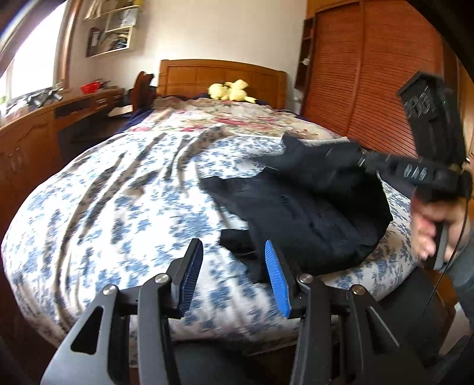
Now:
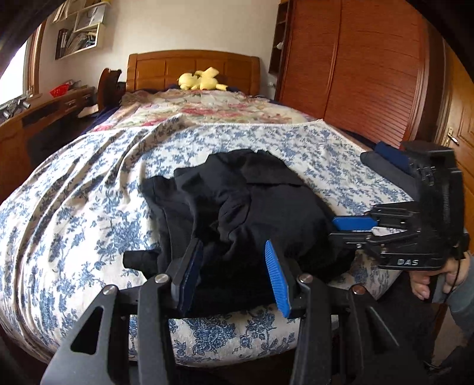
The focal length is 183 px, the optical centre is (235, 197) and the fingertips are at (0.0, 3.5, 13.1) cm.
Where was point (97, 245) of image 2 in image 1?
[171, 230]
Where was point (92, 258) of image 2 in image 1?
[167, 240]
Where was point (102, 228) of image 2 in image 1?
[172, 216]
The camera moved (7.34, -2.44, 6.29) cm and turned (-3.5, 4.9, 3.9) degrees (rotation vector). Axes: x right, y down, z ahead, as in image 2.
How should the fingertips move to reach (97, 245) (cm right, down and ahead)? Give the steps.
In image 1: (171, 230)
Lens distortion: too large to triangulate
Estimated depth ≈ 19.2 cm
Right of the camera ≈ -19.2 cm
Down from the camera ≈ 6.8 cm
From the fingertips = (right, down, depth) - fingertips = (-19.2, 6.8, 19.2) - (0.0, 3.5, 13.1) = (-19.2, 3.3, 6.1) cm
Would the fingertips close on that exact spot? no
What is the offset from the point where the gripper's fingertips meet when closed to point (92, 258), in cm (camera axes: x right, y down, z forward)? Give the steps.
In image 1: (167, 240)
Lens distortion: too large to triangulate
Estimated depth ≈ 17.3 cm
Right of the camera ≈ -18.7 cm
Down from the camera ≈ 8.0 cm
From the fingertips = (right, down, depth) - fingertips = (-18.7, 8.0, 17.3) - (0.0, 3.5, 13.1) = (-18.7, 4.5, 4.2) cm
Would the fingertips close on that exact spot? no
